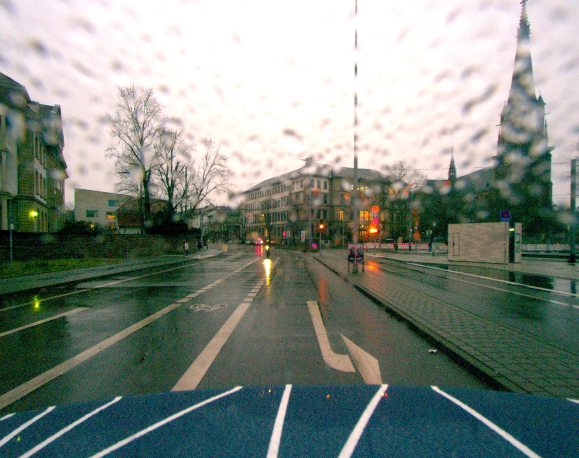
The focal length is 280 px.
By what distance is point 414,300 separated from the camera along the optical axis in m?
7.00

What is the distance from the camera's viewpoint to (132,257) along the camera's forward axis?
90.5 feet

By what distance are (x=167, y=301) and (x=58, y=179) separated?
174 ft

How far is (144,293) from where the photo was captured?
959cm

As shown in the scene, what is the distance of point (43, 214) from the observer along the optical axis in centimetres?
3757

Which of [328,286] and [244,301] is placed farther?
[328,286]

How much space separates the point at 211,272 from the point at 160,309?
8508 millimetres

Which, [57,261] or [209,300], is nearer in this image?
[209,300]

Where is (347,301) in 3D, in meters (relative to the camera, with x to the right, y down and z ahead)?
(1.58, 1.97, 7.60)

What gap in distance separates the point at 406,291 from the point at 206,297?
5967 millimetres

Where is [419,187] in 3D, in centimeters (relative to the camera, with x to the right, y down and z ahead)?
(2847, -889, 6245)

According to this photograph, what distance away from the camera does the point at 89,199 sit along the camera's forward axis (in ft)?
253

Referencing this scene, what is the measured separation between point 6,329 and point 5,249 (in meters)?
21.8

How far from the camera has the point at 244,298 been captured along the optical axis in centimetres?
833

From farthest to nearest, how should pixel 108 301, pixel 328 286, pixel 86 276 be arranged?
1. pixel 86 276
2. pixel 328 286
3. pixel 108 301

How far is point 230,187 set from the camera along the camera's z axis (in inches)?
1501

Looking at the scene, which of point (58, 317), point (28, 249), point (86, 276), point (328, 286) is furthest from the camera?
point (28, 249)

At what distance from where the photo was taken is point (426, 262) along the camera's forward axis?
65.8 ft

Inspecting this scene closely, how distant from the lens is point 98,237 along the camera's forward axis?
2585cm

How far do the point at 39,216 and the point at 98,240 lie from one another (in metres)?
16.4

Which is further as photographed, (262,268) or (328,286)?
(262,268)

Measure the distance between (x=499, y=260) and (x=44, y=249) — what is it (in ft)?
111

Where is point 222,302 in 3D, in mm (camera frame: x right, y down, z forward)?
(-1884, 2082, 7902)
